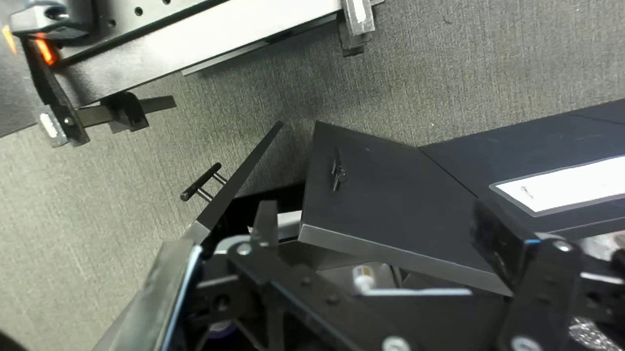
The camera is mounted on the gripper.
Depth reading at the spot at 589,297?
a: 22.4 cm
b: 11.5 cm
b
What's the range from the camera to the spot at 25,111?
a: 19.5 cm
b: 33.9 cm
b
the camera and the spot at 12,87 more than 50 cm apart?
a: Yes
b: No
b
